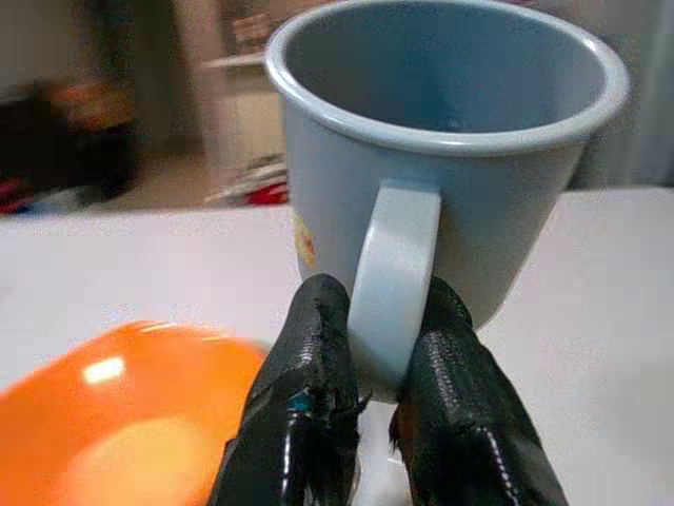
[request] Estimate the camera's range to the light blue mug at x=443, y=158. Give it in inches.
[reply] 3.1 inches
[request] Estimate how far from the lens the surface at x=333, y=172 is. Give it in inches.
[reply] 3.8 inches
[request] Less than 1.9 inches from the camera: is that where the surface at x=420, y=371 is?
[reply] no
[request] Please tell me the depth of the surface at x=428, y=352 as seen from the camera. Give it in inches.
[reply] 2.6 inches
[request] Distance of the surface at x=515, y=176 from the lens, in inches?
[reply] 3.3 inches
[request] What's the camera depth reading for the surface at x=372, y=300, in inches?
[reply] 2.8 inches
